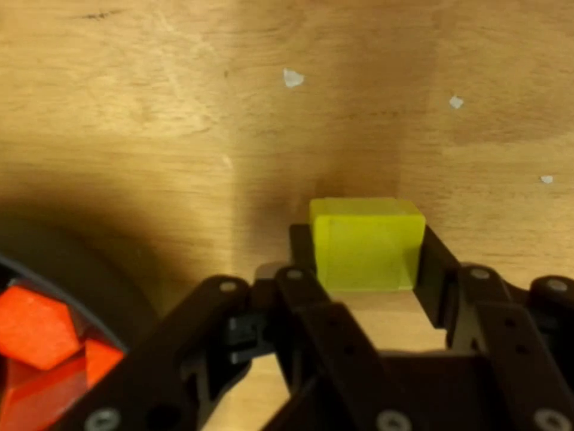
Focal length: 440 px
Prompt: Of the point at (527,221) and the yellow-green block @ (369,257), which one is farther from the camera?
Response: point at (527,221)

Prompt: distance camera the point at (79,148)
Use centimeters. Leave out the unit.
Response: 17.6

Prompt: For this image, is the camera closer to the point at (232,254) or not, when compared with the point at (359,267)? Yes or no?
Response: No.

